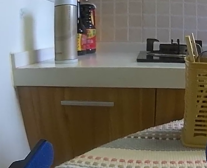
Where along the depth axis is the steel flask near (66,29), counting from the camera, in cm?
approx. 53.2 cm
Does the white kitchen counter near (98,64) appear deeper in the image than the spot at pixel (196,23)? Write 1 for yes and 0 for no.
0
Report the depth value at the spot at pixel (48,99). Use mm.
approx. 518 mm
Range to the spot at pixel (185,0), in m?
approx. 0.894 m
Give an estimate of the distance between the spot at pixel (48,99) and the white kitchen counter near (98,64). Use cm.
approx. 17.2 cm
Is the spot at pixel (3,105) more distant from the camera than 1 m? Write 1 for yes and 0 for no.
0
